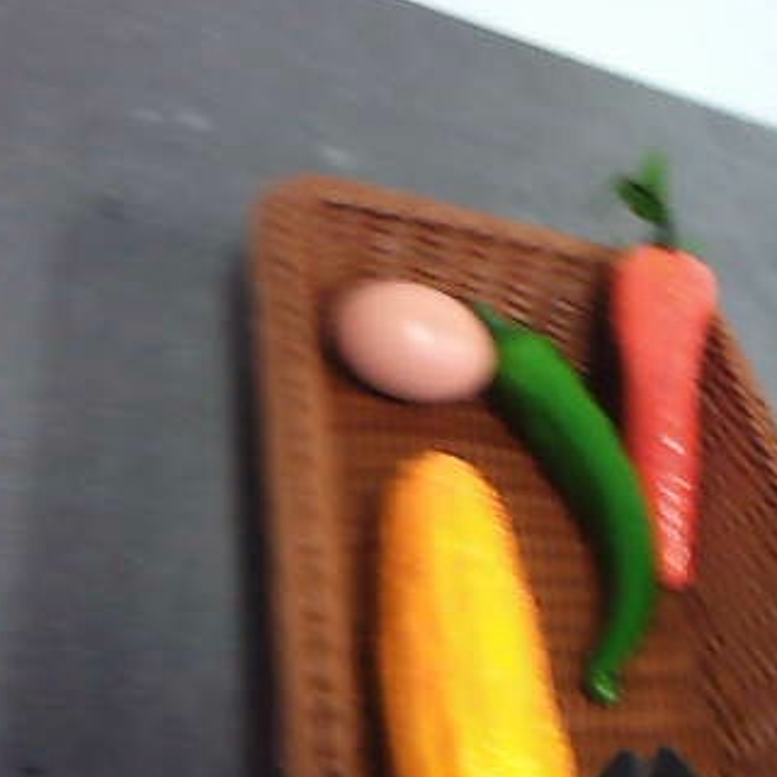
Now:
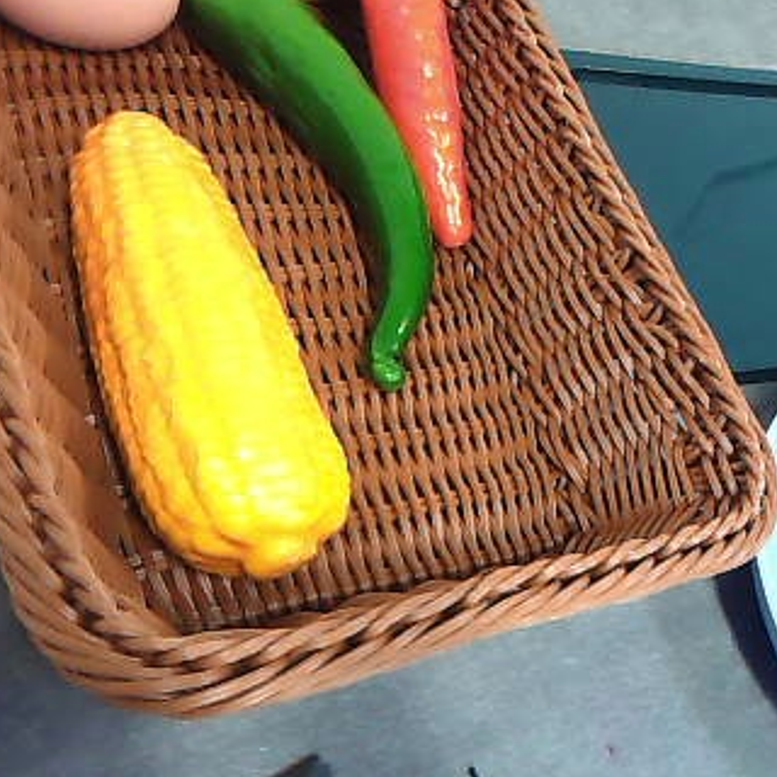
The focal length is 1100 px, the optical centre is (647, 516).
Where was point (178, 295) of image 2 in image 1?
[462, 604]
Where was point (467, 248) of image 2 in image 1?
[685, 592]
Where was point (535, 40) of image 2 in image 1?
[768, 430]
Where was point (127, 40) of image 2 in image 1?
[442, 396]
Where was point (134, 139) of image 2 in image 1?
[444, 476]
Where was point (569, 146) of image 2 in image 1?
out of view
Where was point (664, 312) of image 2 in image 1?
out of view
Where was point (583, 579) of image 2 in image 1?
out of view
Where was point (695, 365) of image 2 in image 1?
out of view
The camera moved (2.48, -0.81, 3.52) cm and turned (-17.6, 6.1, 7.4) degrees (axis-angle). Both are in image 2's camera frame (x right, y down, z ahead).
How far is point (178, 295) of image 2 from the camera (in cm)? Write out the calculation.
In image 1: (462, 604)
Lens distortion: small
Without the rotation = (462, 604) rotated by (17.6, -6.1, -7.4) degrees = (324, 293)
Parallax in x = 324 − 178 = 146 px
Pixels from centre = 324 − 647 = -323 px
Depth = (focal length × move right − pixels from centre × move ahead) / parallax = (1100 × 2.48 − (-323) × 3.52) / 146 = (2728 − (-1136.96)) / 146 = 3864.96 / 146 = 26.5 cm
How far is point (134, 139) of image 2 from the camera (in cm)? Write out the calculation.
In image 1: (444, 476)
Lens distortion: small
Without the rotation = (444, 476) rotated by (17.6, -6.1, -7.4) degrees = (277, 155)
Parallax in x = 277 − 134 = 143 px
Pixels from centre = 277 − 647 = -370 px
Depth = (focal length × move right − pixels from centre × move ahead) / parallax = (1100 × 2.48 − (-370) × 3.52) / 143 = (2728 − (-1302.4)) / 143 = 4030.4 / 143 = 28.2 cm
